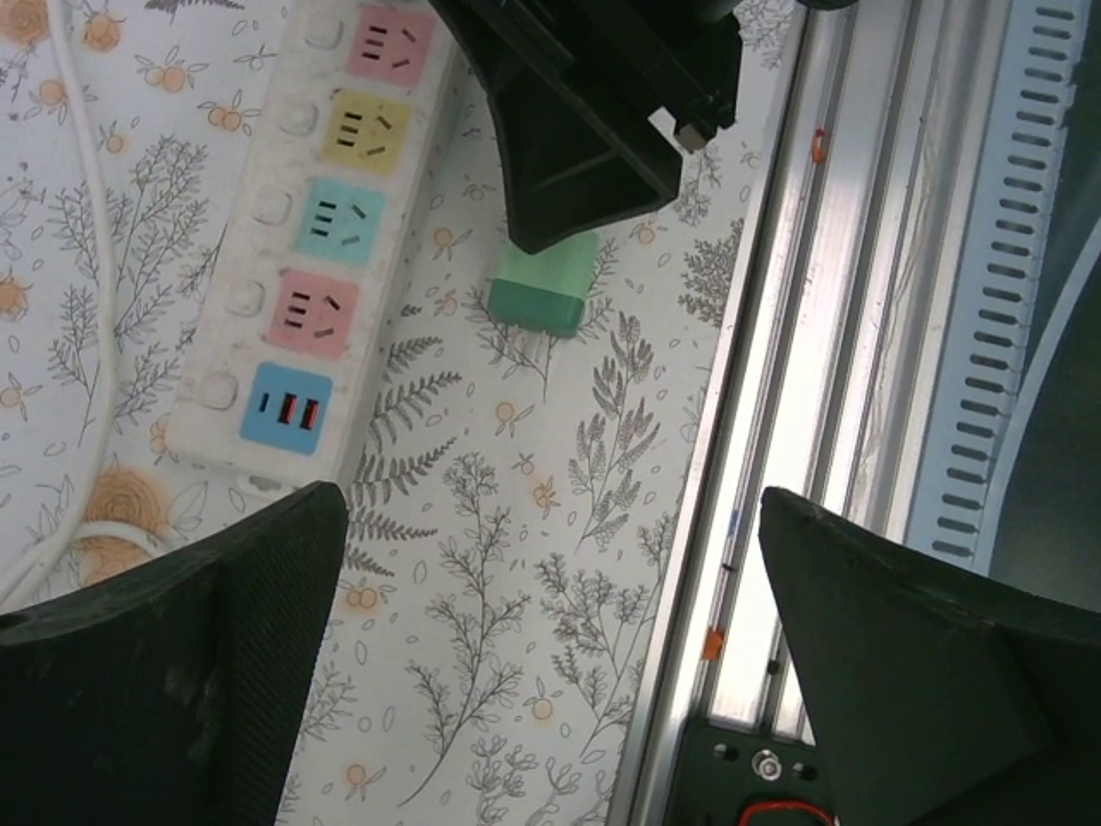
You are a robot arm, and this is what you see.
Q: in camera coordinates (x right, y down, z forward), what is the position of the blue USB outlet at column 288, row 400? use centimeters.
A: (-10.9, -0.6, 28.6)
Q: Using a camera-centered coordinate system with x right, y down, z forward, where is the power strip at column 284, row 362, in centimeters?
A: (-11.1, -2.2, 28.8)
